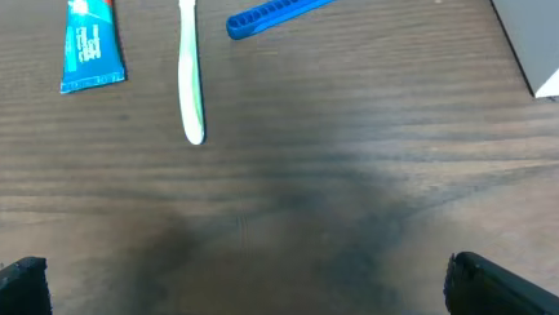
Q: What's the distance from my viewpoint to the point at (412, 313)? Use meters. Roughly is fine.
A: ~0.17 m
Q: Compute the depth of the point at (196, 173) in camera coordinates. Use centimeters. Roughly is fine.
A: ~19 cm
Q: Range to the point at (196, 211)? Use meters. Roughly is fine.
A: ~0.18 m
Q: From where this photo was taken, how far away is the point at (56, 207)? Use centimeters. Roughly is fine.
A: ~19 cm
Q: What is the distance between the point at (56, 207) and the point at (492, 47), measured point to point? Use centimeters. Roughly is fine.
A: ~22 cm
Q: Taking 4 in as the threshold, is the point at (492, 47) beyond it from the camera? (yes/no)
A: yes
